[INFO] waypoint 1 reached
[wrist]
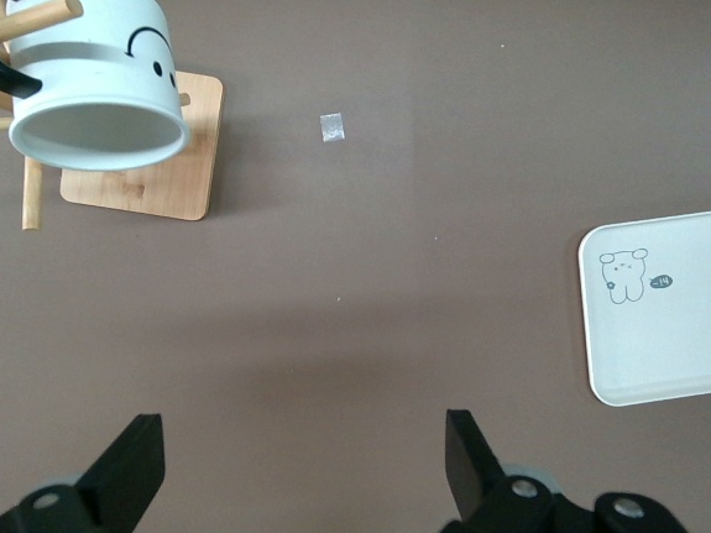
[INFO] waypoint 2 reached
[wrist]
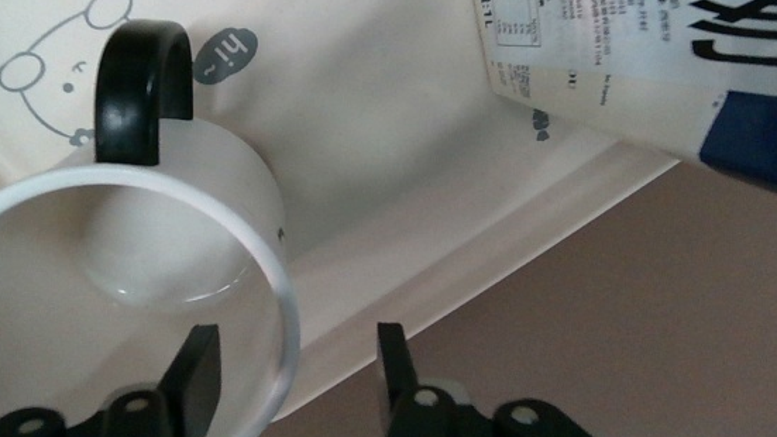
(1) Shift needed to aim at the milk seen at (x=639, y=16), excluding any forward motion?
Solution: Right: 8.3 cm / up: 9.6 cm.
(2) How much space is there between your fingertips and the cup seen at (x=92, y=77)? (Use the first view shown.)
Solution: ~20.5 cm.
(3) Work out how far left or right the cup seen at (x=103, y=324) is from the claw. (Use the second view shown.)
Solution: Left: 7.2 cm.
